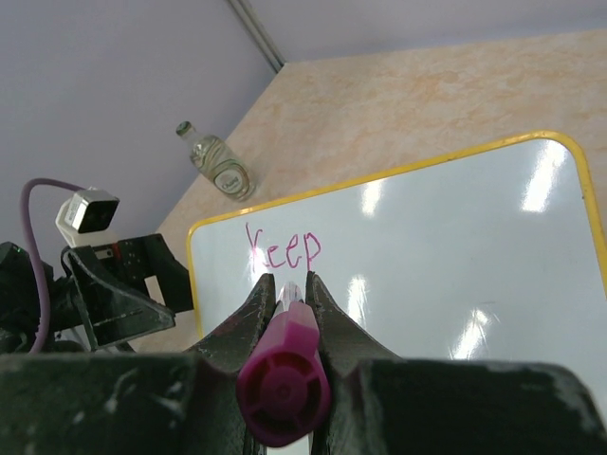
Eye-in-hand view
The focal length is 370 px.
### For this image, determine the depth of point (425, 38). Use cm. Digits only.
66.1

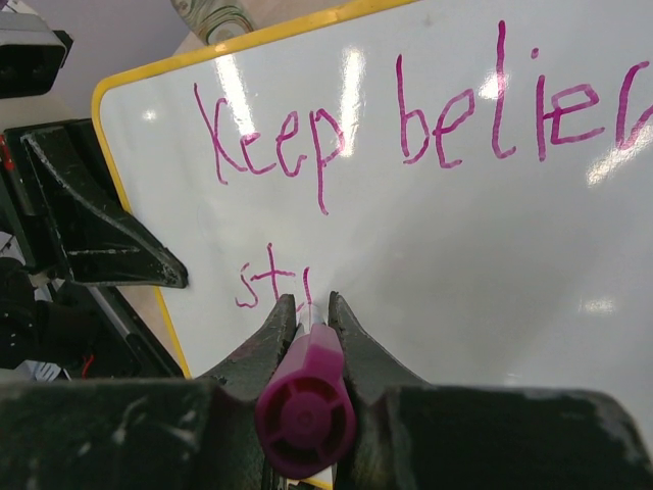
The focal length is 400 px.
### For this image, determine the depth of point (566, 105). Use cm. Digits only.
13.2

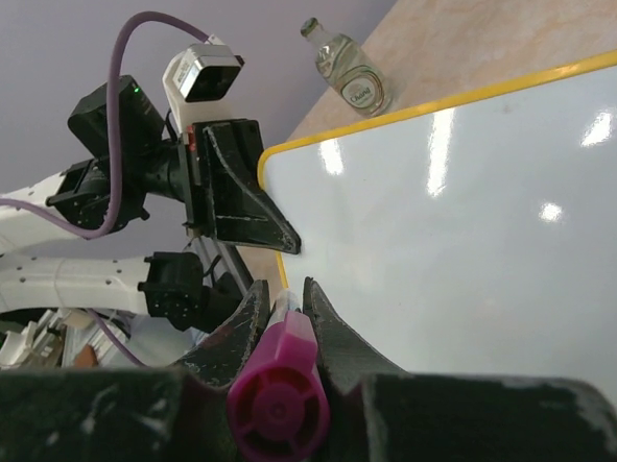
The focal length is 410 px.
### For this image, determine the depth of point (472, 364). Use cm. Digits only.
23.8

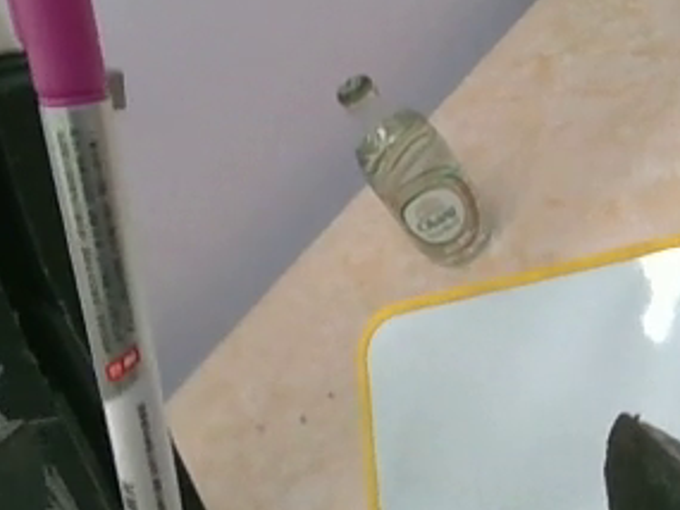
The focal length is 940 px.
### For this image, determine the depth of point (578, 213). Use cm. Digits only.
71.2

